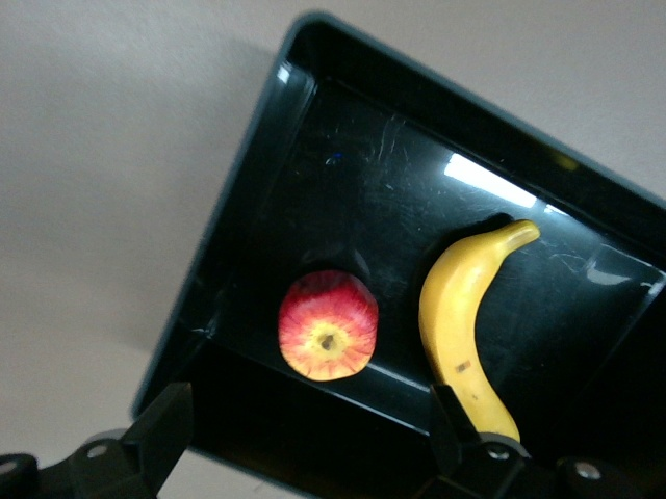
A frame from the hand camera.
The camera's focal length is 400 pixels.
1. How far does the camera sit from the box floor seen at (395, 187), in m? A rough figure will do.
About 0.29 m.
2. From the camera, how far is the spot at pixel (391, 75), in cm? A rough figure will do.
About 20 cm.
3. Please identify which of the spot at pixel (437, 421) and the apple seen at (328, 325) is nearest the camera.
The spot at pixel (437, 421).
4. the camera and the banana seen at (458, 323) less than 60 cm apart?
Yes.
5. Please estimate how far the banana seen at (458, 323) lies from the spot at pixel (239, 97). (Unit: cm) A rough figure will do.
About 22 cm.
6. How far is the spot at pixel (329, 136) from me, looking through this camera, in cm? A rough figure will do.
About 28 cm.
